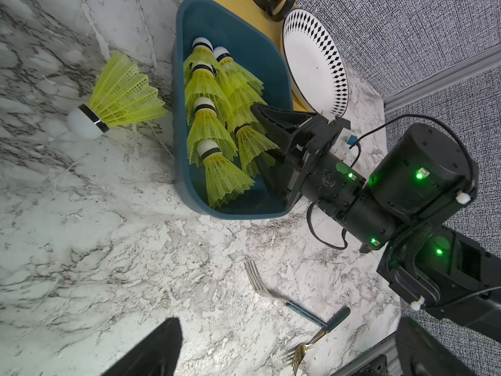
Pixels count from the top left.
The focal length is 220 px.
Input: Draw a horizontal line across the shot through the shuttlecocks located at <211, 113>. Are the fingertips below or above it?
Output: The fingertips appear below the shuttlecocks located at <211, 113> in the shot.
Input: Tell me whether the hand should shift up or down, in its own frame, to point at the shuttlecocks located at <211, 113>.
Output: To aim directly at the shuttlecocks located at <211, 113>, the end effector must shift, in its own frame, up.
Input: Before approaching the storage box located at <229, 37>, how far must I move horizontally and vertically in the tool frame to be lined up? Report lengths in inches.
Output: Aligning the claw with the storage box located at <229, 37> in the gripper's frame takes 3.0 in to the left and 5.5 in up.
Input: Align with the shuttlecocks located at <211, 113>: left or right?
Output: That's left.
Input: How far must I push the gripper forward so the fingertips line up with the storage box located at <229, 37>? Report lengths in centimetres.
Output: 30.4 cm forward.
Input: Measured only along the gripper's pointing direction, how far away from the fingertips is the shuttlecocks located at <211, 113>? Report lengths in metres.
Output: About 0.221 m, forward only.
